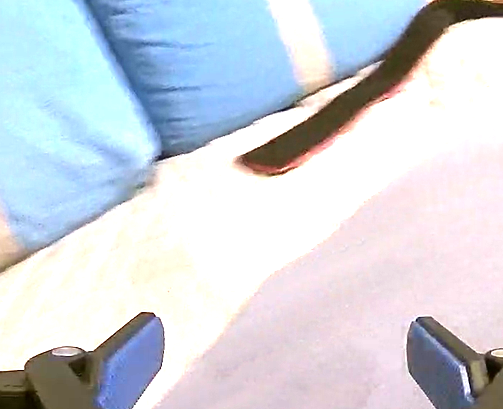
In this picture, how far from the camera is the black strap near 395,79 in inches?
23.0
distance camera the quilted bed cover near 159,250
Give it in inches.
18.1
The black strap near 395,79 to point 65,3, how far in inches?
14.8
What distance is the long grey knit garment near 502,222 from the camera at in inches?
13.6
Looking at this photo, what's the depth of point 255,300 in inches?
14.6
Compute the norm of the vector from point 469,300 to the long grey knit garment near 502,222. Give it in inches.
3.1
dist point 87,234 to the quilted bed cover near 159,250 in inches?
4.0
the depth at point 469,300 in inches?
11.8
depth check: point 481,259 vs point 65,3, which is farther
point 65,3
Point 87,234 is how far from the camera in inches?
20.4
